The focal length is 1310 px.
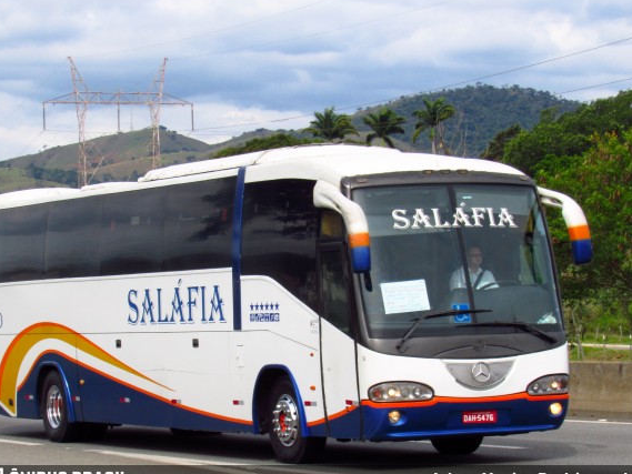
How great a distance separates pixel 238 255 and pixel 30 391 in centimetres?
665

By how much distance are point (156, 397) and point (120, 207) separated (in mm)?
2718

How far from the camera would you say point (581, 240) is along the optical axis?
43.7ft

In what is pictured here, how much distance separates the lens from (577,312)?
69.1 metres

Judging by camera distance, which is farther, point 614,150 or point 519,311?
point 614,150

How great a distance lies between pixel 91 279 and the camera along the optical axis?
1828cm

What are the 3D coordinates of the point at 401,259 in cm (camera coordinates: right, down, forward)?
(84, 22, 1284)

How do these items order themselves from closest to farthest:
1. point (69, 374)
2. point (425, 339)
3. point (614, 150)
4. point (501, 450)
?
point (425, 339) < point (501, 450) < point (69, 374) < point (614, 150)

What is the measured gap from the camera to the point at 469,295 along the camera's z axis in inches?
504

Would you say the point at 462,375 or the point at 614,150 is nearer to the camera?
the point at 462,375

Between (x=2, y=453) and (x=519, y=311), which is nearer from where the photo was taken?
(x=519, y=311)

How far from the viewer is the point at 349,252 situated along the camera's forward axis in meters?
12.9

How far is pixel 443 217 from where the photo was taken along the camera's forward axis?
1316cm

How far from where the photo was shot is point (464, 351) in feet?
41.3

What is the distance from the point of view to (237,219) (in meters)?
15.0

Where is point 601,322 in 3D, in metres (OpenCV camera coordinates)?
(17.19, 5.15, 78.77)

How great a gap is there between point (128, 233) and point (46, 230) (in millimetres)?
2780

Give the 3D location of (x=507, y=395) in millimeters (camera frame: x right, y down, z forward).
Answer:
(1861, 1547, 12738)

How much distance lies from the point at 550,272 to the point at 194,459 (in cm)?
484

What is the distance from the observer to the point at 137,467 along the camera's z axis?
46.4 feet

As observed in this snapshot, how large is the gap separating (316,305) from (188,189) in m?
3.41

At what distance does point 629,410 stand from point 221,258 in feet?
27.1

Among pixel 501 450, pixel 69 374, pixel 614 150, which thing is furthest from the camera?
pixel 614 150
